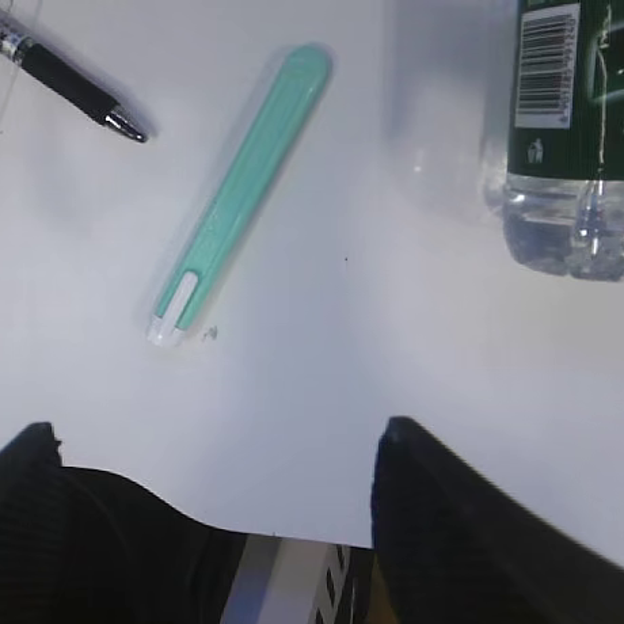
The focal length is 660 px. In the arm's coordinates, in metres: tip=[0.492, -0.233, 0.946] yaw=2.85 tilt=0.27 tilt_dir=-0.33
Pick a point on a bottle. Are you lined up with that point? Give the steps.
Bottle: at (577, 202)
Spot straight below the gripper: (312, 213)
Error right in the picture: about 0.076 m
Error up in the picture: about 0.024 m
Picture right, in the arm's axes = (cos(yaw), sin(yaw)) = (cos(2.85), sin(2.85)) = (-0.958, 0.287)
Picture up, in the arm's axes = (-sin(yaw), cos(yaw)) = (-0.287, -0.958)
Move = error right * picture right + error up * picture up = 0.076 * (-0.958, 0.287) + 0.024 * (-0.287, -0.958) = (-0.080, -0.001) m
Goal = tip + move = (0.492, -0.233) + (-0.080, -0.001) = (0.412, -0.234) m
Distance to move = sqrt((-0.080)^2 + (-0.001)^2) = 0.080 m
Lined up (within 0.02 m)? 0.080 >= 0.02, so no
